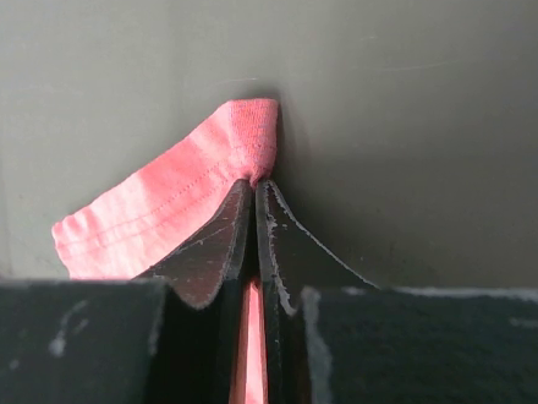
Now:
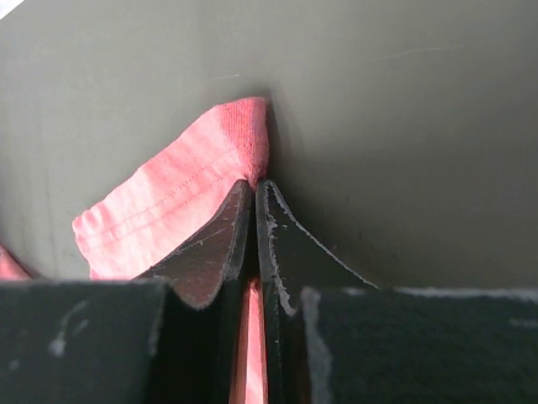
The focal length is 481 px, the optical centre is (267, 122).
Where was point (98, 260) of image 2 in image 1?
[80, 267]
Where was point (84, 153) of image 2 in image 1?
[65, 154]
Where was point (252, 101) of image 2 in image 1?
[265, 101]
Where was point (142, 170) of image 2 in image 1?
[137, 175]
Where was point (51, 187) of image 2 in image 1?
[24, 190]
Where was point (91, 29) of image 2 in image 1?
[76, 24]
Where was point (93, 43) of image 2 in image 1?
[79, 38]
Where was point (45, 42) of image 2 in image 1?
[22, 35]
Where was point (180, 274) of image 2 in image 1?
on the gripper
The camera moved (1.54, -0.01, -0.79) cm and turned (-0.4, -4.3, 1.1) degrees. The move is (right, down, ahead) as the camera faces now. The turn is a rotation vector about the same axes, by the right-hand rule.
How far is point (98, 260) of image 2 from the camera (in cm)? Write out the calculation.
Match in image 1: (80, 267)
Lens distortion: small
Corrected for the turn = (80, 267) rotated by (0.4, 4.3, -1.1) degrees = (123, 263)
Disparity in x = 123 - 98 = 25 px
Pixels from centre = 123 - 267 = -144 px
Depth = (focal length * move right - pixels from centre * move ahead) / disparity = (481 * 1.54 - (-144) * (-0.79)) / 25 = (740.74 - 113.76) / 25 = 626.98 / 25 = 25.1 cm
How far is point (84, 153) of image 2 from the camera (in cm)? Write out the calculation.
Match in image 1: (65, 154)
Lens distortion: small
Corrected for the turn = (65, 154) rotated by (0.4, 4.3, -1.1) degrees = (107, 153)
Disparity in x = 107 - 84 = 23 px
Pixels from centre = 107 - 267 = -160 px
Depth = (focal length * move right - pixels from centre * move ahead) / disparity = (481 * 1.54 - (-160) * (-0.79)) / 23 = (740.74 - 126.4) / 23 = 614.34 / 23 = 26.7 cm
